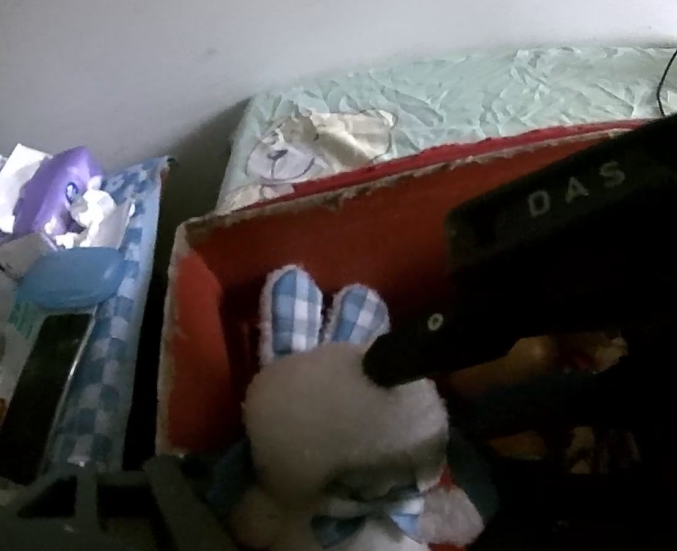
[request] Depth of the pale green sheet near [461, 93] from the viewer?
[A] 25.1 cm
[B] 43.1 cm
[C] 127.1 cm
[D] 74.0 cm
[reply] [B]
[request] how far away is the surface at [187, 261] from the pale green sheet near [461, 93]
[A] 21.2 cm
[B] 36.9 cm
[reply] [B]
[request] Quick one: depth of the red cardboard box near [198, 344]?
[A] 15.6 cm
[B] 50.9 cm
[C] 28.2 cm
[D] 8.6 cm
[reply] [A]
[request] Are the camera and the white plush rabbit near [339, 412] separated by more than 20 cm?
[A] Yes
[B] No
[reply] [B]
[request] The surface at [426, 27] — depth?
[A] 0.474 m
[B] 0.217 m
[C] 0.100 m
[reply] [A]
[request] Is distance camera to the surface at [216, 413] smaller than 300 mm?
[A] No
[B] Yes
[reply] [B]
